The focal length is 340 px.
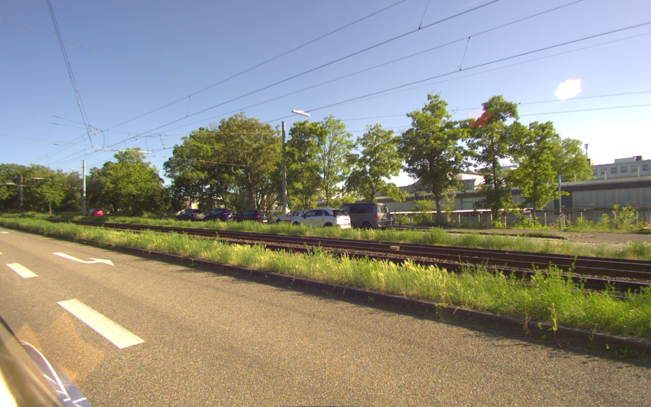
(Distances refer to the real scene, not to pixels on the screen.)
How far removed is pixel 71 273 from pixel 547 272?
10849mm

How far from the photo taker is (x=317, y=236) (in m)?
16.3

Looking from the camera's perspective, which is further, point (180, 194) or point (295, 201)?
point (180, 194)

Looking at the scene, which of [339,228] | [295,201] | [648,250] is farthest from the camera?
[295,201]

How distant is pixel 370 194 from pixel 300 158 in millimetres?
8570

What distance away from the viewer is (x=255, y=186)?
43569 millimetres

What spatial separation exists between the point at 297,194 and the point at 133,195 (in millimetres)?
39231

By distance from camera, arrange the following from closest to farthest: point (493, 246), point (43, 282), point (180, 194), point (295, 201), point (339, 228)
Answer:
point (43, 282), point (493, 246), point (339, 228), point (295, 201), point (180, 194)

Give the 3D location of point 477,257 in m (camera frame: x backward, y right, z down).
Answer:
(-10.26, 4.75, 1.62)

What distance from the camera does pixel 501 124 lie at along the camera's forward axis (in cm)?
2649

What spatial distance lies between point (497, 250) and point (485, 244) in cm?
84

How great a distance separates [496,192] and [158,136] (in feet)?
86.3

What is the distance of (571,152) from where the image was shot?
77.1 m

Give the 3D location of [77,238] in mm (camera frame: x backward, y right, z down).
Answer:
(-15575, -11198, 1636)

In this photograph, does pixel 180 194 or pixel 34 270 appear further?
pixel 180 194

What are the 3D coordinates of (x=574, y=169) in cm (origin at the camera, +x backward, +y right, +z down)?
(-7772, 5842, -740)

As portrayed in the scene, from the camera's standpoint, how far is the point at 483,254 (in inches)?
417

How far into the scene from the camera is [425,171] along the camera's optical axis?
86.1ft

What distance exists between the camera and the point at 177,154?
156ft

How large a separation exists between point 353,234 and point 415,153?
11686 mm

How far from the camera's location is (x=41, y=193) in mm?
78877

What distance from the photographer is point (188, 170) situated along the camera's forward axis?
45.7 metres

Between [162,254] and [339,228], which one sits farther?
[339,228]
